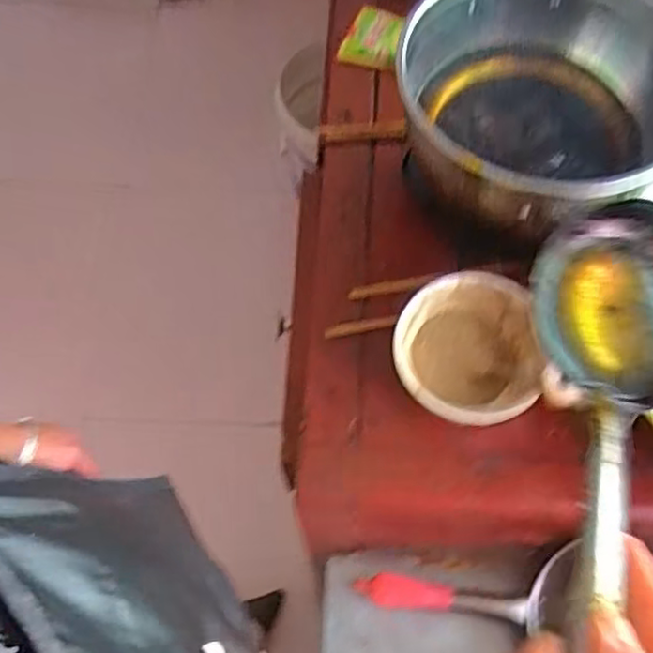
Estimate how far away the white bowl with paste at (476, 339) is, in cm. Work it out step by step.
Edges: (467, 270), (467, 426)
Actual span ≈ 13.8 cm
Apparent span = 426 - 270 = 156 px
Focal length ≈ 690 px
Distance from the camera = focal length · actual span / apparent span = 690 · 13.8 / 156 = 61.0 cm
